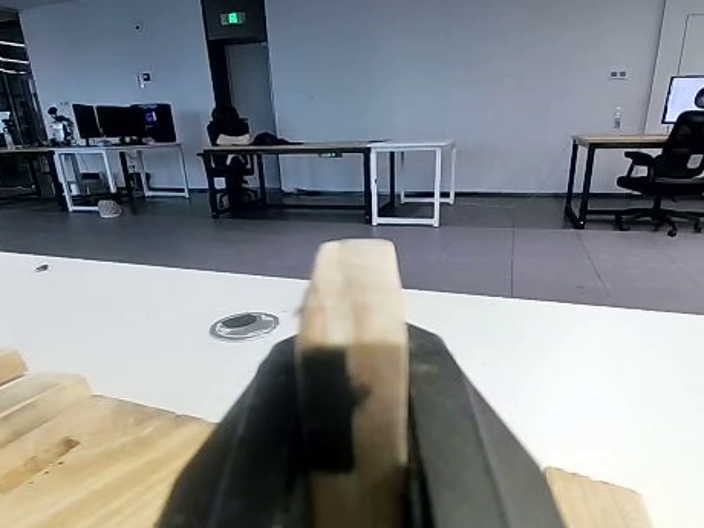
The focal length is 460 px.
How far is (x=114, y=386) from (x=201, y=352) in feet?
0.192

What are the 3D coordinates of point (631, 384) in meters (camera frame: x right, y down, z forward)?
(0.166, 0.072, 0.265)

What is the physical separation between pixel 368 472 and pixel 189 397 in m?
0.248

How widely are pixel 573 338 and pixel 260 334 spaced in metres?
0.231

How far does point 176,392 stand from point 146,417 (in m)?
0.066

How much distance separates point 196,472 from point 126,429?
7.23 inches

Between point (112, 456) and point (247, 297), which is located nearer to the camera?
point (112, 456)

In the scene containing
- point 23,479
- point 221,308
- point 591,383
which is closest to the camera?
point 23,479

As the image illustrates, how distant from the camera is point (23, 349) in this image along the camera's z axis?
14.57 inches

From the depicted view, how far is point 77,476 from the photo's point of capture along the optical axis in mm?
195

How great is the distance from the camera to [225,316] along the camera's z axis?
1.293 feet

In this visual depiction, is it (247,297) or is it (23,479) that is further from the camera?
(247,297)

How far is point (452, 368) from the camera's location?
7.3 centimetres

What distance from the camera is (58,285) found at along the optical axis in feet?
1.649

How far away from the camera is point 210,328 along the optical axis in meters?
0.378

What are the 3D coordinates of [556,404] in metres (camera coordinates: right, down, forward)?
(0.115, 0.079, 0.254)

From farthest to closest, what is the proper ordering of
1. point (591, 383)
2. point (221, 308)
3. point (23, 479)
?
point (221, 308), point (591, 383), point (23, 479)

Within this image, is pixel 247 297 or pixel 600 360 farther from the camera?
pixel 247 297

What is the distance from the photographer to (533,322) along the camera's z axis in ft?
1.147

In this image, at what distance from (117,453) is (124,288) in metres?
0.304

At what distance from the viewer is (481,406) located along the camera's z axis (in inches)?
2.65

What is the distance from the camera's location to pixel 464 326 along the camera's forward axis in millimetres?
348

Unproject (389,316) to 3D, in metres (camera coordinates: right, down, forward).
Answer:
(0.006, 0.008, 0.068)
